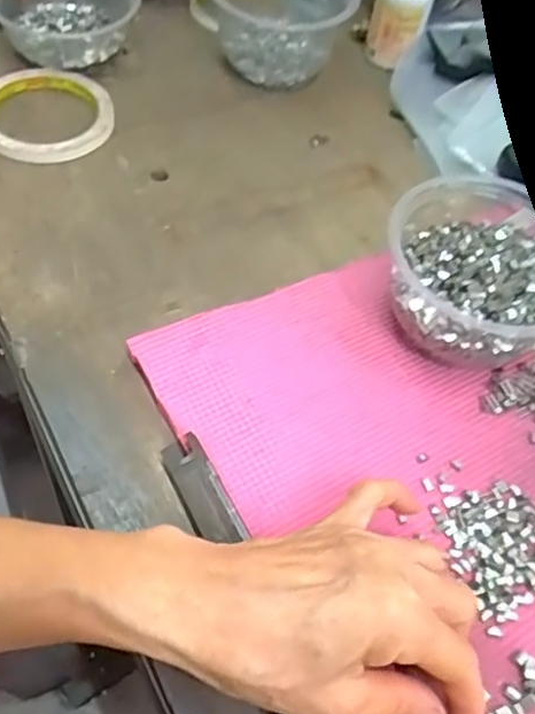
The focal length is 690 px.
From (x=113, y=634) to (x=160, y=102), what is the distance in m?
0.43

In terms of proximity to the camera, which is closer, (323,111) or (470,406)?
(470,406)

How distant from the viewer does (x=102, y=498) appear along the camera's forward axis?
34.4 centimetres

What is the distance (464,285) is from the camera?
0.39 m

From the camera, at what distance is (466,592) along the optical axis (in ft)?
0.94

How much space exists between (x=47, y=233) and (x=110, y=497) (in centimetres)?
19.6

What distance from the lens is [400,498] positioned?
0.32 m

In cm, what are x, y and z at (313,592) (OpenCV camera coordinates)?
(1.7, 8.6, 24.5)

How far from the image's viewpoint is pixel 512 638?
31.6cm

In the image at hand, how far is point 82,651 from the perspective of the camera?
2.928ft

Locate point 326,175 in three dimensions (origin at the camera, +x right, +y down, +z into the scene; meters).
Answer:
(0.043, -0.133, 0.513)

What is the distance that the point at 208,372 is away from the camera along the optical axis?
38.2 centimetres

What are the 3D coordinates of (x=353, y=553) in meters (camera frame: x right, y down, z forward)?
(0.033, 0.076, 0.261)

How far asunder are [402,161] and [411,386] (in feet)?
0.69

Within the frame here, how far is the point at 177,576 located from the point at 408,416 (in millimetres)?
181

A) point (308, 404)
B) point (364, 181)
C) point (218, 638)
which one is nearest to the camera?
point (218, 638)

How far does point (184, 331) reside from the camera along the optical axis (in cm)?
39.5

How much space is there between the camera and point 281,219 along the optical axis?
0.47 m

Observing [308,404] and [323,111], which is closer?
[308,404]

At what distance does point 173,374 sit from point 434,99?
0.34 meters

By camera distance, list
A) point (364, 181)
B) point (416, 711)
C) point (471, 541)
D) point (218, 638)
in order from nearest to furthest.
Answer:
point (218, 638) < point (416, 711) < point (471, 541) < point (364, 181)

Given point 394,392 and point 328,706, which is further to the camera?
point 394,392

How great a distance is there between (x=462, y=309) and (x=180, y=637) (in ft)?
0.77
